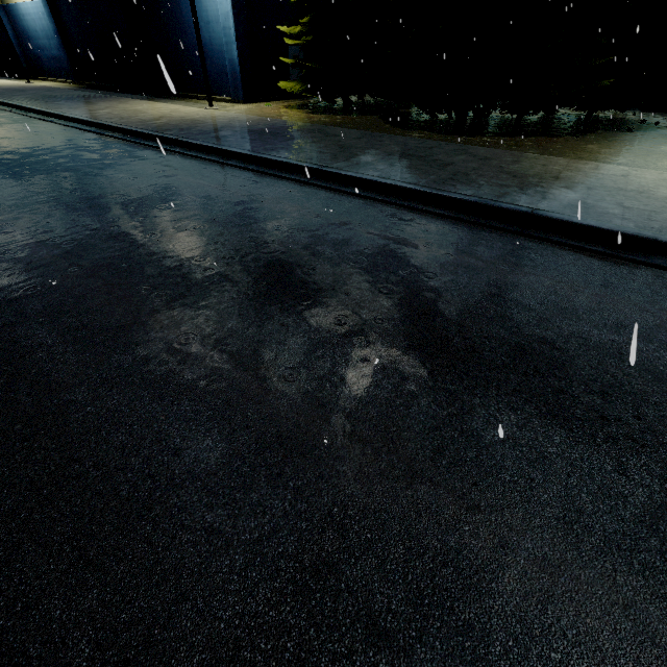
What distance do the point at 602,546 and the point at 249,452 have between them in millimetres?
2473

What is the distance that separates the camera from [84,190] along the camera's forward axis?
293 inches

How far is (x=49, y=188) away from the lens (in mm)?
7512

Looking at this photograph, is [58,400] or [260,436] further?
[58,400]

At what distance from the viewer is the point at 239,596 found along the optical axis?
1.92 meters

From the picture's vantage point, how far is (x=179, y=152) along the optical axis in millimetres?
10156

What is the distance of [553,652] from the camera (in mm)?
1758

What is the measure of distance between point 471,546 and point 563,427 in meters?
1.40

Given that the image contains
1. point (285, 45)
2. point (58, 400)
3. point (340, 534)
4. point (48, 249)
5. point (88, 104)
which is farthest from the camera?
point (285, 45)

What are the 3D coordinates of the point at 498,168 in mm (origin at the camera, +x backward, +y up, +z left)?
(-8414, 4168, -4168)

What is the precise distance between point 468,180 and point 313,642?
8.30 metres

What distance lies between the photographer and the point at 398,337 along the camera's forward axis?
3.71 m

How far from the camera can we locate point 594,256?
17.4 ft

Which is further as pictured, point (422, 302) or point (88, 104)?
point (88, 104)

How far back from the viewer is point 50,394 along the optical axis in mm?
3023

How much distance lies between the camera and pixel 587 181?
24.9 feet

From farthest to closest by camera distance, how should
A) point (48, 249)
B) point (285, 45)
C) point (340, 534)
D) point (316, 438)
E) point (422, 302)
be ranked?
1. point (285, 45)
2. point (48, 249)
3. point (422, 302)
4. point (316, 438)
5. point (340, 534)

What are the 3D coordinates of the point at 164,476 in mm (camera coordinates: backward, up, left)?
(-2453, -1054, 1246)

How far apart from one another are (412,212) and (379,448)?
5.39 meters

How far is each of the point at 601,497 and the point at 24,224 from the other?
8.79 m

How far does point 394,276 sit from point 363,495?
3.13m

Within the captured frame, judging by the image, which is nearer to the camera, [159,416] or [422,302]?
[159,416]

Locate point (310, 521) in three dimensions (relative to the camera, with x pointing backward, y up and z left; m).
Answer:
(-2.23, -1.26, 0.16)
